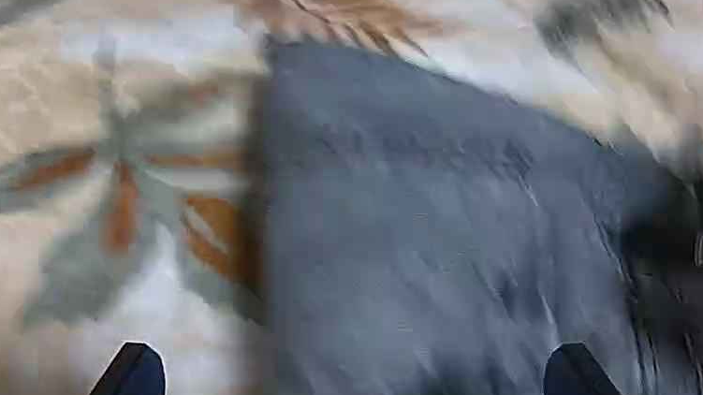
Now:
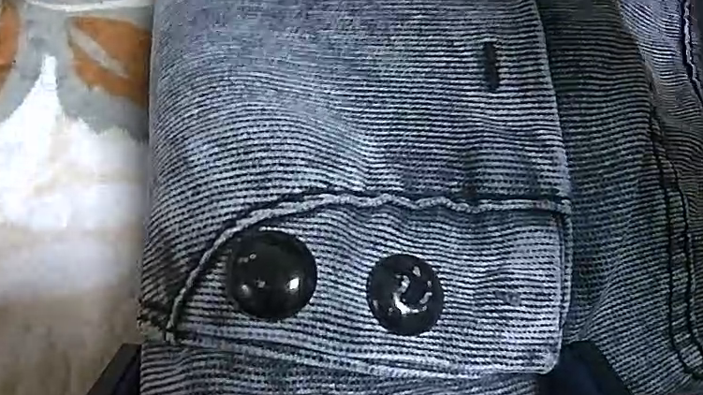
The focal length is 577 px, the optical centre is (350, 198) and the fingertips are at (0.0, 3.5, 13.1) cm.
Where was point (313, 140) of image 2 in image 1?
[384, 356]
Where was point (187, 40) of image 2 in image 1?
[295, 271]
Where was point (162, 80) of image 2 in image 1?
[275, 296]
